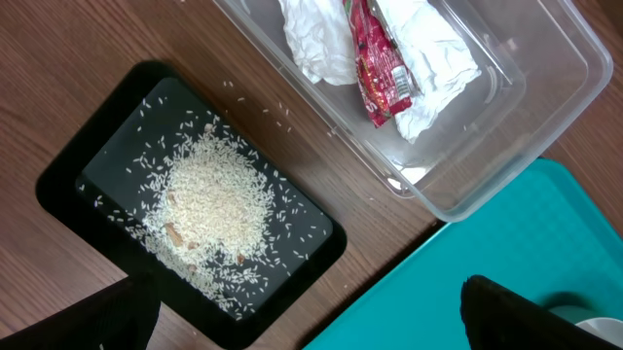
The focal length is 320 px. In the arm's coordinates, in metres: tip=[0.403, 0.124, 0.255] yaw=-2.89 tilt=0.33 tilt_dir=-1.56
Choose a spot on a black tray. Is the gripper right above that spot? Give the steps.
Black tray: pixel (152, 101)
Where the gripper would land: (293, 173)
Gap right in the image ≈ -0.148 m
Gap up in the image ≈ 0.077 m
Image right, in the arm's axes = (cos(yaw), sin(yaw)) = (cos(-2.89), sin(-2.89)) = (-0.969, -0.249)
Image up, in the arm's axes = (-sin(yaw), cos(yaw)) = (0.249, -0.969)
Move = gap right * image right + gap up * image up = -0.148 * (-0.969, -0.249) + 0.077 * (0.249, -0.969) = (0.163, -0.038) m
New position = tip + move = (0.403, 0.124) + (0.163, -0.038) = (0.566, 0.086) m
Length of the move = sqrt(0.163^2 + (-0.038)^2) = 0.167 m
Lined up (within 0.02 m)? 0.167 >= 0.02, so no
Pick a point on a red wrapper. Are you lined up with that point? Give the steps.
Red wrapper: pixel (385, 86)
Where the gripper would land: (293, 173)
Gap right in the image ≈ 0.092 m
Gap up in the image ≈ 0.093 m
Image right, in the arm's axes = (cos(yaw), sin(yaw)) = (cos(-2.89), sin(-2.89)) = (-0.969, -0.249)
Image up, in the arm's axes = (-sin(yaw), cos(yaw)) = (0.249, -0.969)
Move = gap right * image right + gap up * image up = 0.092 * (-0.969, -0.249) + 0.093 * (0.249, -0.969) = (-0.066, -0.113) m
New position = tip + move = (0.403, 0.124) + (-0.066, -0.113) = (0.337, 0.011) m
Length of the move = sqrt((-0.066)^2 + (-0.113)^2) = 0.131 m
Lined up (within 0.02 m)? 0.131 >= 0.02, so no
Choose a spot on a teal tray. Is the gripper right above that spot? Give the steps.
Teal tray: pixel (537, 241)
Where the gripper would land: (293, 173)
Gap right in the image ≈ 0.297 m
Gap up in the image ≈ -0.085 m
Image right, in the arm's axes = (cos(yaw), sin(yaw)) = (cos(-2.89), sin(-2.89)) = (-0.969, -0.249)
Image up, in the arm's axes = (-sin(yaw), cos(yaw)) = (0.249, -0.969)
Move = gap right * image right + gap up * image up = 0.297 * (-0.969, -0.249) + (-0.085) * (0.249, -0.969) = (-0.309, 0.008) m
New position = tip + move = (0.403, 0.124) + (-0.309, 0.008) = (0.094, 0.132) m
Length of the move = sqrt((-0.309)^2 + 0.008^2) = 0.309 m
Lined up (within 0.02 m)? 0.309 >= 0.02, so no
